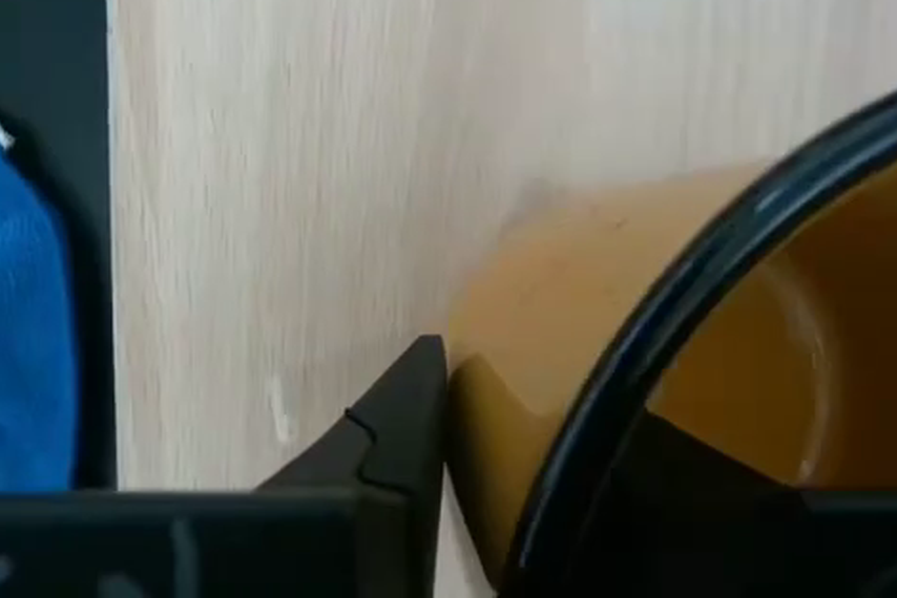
(1) my fingertips and the orange-brown handled ceramic mug: how far apart?
Solution: 7.3 cm
